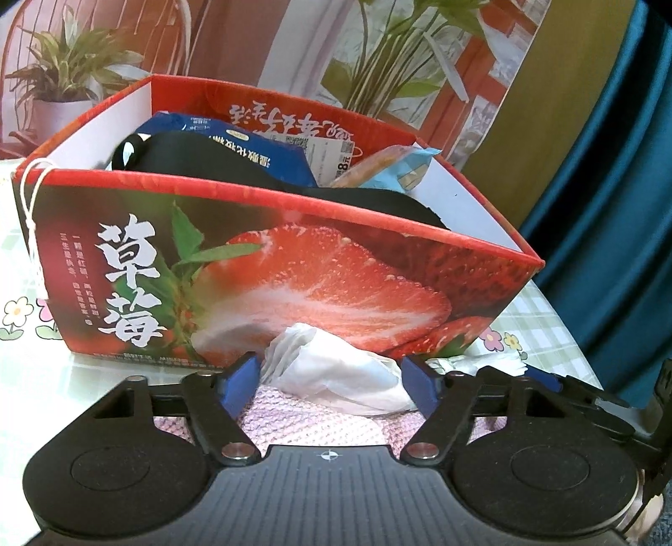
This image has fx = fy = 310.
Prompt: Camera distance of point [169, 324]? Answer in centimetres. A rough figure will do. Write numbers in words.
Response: Fifteen centimetres.

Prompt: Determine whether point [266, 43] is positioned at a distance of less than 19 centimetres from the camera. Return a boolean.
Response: False

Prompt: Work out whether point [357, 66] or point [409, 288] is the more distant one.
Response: Point [357, 66].

